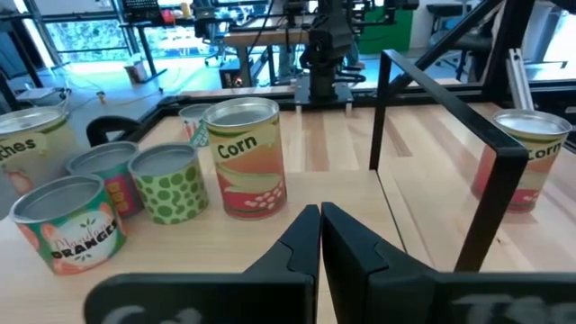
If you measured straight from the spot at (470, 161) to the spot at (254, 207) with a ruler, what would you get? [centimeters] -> 34.2 centimetres
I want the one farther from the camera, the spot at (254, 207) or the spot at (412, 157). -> the spot at (412, 157)
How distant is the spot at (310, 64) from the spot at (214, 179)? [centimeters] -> 37.3 centimetres
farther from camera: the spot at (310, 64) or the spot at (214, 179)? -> the spot at (310, 64)
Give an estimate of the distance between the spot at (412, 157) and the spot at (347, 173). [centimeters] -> 16.8 centimetres
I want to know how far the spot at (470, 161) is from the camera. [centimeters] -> 43.1 centimetres
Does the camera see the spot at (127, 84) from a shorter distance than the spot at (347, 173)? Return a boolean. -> false
